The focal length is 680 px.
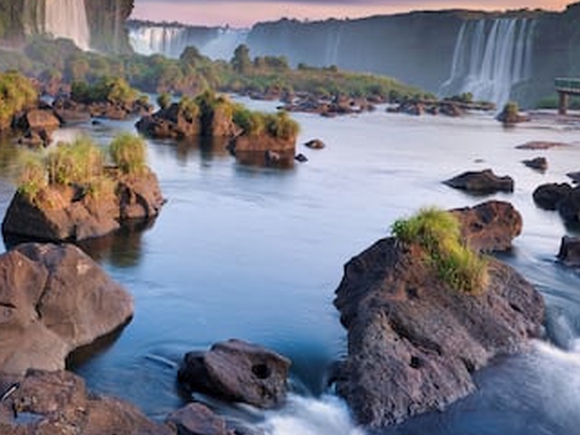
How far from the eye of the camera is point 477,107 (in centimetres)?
8068

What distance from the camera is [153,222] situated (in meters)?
20.3

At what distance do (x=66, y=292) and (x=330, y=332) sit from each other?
16.3 ft

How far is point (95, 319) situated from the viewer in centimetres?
1162

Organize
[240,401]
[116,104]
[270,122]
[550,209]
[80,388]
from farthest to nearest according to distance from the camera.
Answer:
[116,104], [270,122], [550,209], [240,401], [80,388]

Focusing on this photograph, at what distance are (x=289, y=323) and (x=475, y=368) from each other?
338cm

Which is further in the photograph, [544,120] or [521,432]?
[544,120]

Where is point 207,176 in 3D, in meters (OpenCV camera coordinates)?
(-3.50, -1.72, 28.56)

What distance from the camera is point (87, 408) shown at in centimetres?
721

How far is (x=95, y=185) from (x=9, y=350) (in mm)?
10095

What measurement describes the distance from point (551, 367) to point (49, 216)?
37.1ft

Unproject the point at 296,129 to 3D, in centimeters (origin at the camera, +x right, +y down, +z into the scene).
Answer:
(24, -488, 3798)

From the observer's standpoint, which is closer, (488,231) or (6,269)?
(6,269)

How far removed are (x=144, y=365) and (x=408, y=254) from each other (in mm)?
5398

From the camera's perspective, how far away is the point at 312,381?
36.5 ft

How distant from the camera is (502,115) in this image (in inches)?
2636

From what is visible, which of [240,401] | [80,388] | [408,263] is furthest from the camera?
[408,263]

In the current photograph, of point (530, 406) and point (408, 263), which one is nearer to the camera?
point (530, 406)

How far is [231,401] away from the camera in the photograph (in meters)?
9.93

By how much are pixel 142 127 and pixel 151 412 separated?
3399cm

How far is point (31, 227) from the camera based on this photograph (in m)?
16.8

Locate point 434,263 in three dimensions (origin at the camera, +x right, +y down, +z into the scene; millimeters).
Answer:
(2506, 770, 13439)

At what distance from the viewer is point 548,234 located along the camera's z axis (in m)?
22.2
